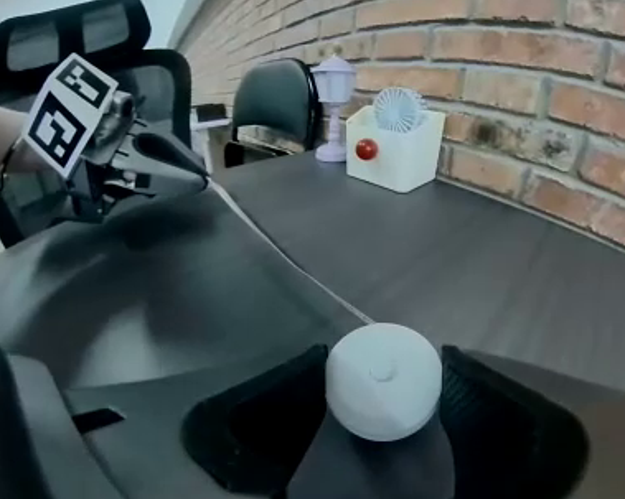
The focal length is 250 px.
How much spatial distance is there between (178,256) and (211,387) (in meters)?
0.147

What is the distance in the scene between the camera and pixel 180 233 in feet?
0.903

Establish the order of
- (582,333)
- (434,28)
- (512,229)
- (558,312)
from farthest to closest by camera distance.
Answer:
(434,28) > (512,229) > (558,312) > (582,333)

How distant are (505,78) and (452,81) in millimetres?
80

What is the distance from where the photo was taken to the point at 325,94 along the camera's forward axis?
38.6cm

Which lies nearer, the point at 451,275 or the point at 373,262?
the point at 451,275

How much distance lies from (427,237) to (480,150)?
0.182 meters

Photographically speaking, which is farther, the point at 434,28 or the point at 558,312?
the point at 434,28

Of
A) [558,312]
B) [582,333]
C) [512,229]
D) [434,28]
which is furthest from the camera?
[434,28]

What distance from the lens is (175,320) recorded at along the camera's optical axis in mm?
177

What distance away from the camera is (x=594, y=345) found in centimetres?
9.8

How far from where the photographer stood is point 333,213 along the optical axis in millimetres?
284

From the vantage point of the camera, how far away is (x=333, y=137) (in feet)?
1.459

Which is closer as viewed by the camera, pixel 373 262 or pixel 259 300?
pixel 259 300

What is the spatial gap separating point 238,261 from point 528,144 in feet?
1.182

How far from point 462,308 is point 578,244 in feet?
0.646

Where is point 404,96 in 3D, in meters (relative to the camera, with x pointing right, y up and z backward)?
(0.106, 0.191, -0.258)

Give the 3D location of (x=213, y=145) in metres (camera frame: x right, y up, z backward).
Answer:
(-0.528, 0.515, -1.238)

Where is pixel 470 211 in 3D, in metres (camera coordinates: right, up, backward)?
(0.194, 0.045, -0.263)

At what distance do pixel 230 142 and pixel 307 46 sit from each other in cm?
42.0

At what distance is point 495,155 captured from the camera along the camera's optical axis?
26.1 cm

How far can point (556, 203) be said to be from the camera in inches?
8.39

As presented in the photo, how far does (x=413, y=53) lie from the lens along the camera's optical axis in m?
0.300
